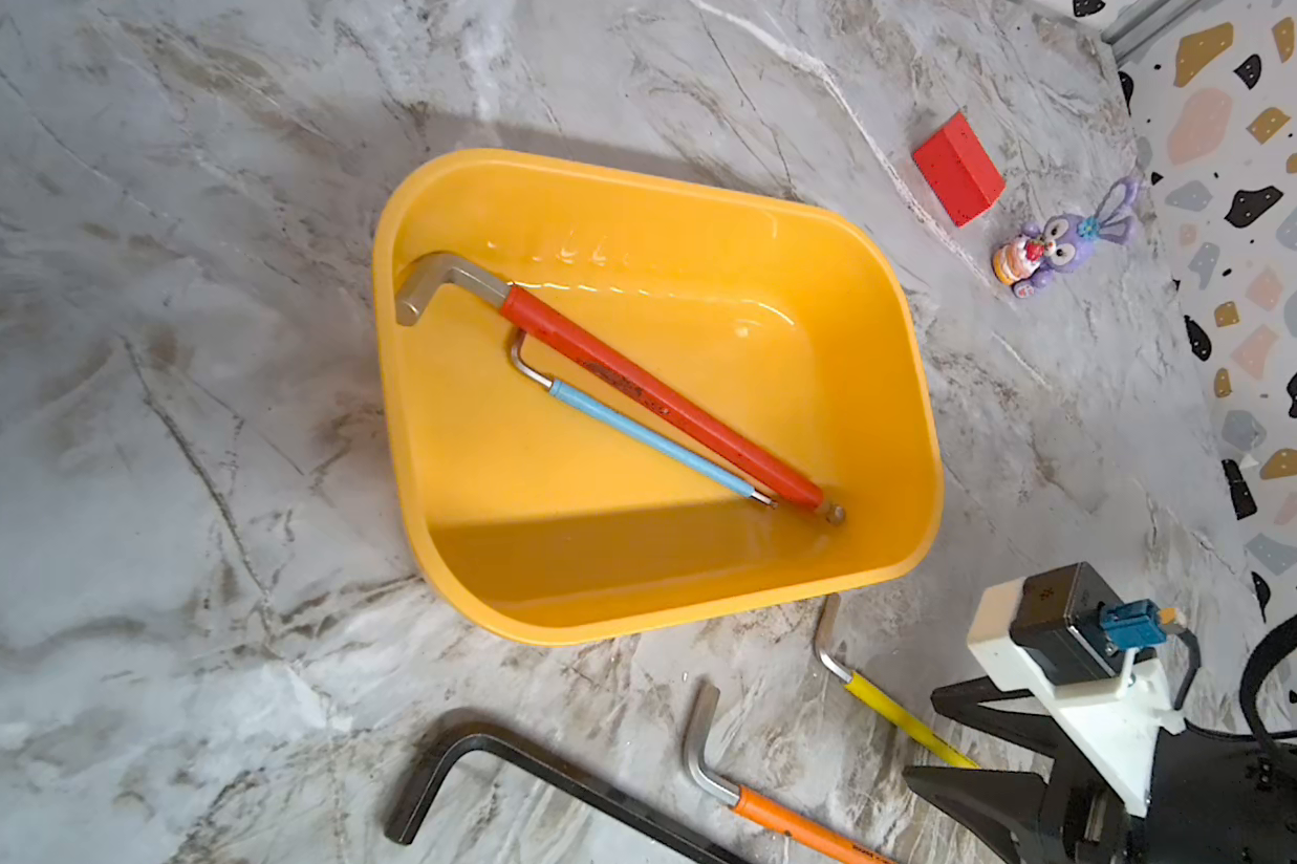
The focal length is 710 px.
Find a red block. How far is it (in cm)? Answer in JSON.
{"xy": [954, 160], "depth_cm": 46.1}
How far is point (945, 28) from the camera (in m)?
0.52
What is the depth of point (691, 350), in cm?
34.6
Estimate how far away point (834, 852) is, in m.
0.33
